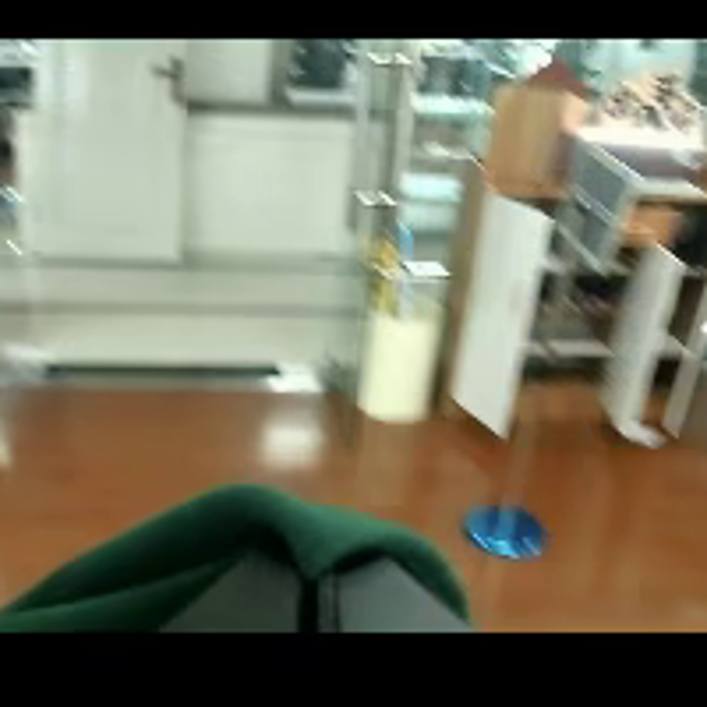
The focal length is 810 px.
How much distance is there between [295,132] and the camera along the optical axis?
2.949m

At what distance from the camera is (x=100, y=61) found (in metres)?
2.687

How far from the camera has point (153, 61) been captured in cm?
272.6

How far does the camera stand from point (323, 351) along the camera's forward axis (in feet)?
11.013

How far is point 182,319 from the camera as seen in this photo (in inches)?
125.57

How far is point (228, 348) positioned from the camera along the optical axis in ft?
10.751

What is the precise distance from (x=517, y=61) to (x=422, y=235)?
26.52 inches

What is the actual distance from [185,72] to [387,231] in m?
0.909

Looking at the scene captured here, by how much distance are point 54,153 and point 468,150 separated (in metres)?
1.466

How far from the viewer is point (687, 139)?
9.829ft

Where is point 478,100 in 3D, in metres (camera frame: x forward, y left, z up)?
(2.923, -0.440, 0.891)

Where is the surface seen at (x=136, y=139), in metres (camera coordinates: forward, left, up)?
(2.835, 0.764, 0.753)

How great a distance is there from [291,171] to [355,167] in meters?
0.239

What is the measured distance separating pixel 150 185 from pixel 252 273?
1.694 ft

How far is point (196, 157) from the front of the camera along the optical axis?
291.6 centimetres

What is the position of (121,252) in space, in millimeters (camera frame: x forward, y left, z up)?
(3007, 868, 379)

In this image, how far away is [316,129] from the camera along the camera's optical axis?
9.695ft

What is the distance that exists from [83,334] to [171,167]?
0.741 metres
